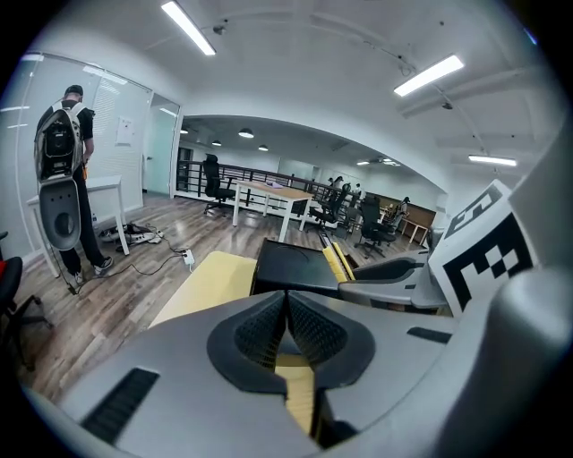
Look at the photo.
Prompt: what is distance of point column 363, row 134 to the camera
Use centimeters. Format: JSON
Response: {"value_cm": 246.7}

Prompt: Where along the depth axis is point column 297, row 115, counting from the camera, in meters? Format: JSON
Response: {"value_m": 2.389}

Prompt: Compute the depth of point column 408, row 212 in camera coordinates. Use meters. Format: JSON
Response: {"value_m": 4.445}

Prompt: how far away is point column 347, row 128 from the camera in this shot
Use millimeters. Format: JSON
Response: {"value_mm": 2441}

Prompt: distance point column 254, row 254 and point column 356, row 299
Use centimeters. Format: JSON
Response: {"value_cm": 158.8}

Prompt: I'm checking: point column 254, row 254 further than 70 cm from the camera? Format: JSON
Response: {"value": true}

